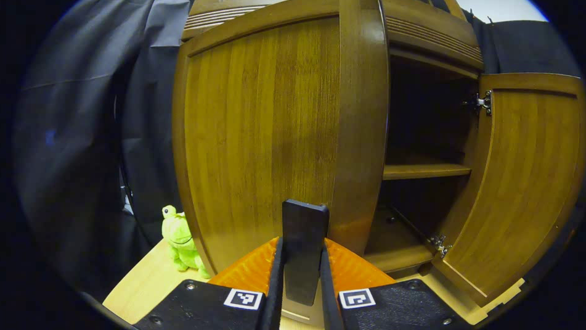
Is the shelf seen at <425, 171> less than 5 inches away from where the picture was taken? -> no
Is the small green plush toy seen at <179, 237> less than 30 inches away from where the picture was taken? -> yes
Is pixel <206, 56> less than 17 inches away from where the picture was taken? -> yes
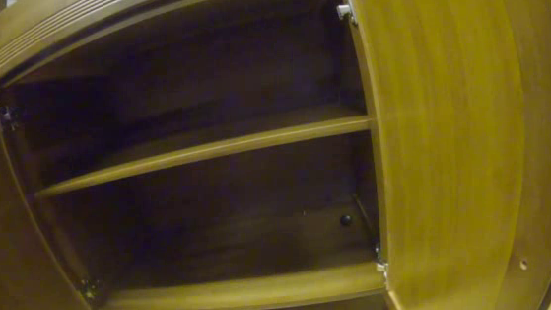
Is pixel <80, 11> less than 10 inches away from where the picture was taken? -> yes
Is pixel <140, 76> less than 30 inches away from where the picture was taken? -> yes
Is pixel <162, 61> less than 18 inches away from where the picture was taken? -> yes
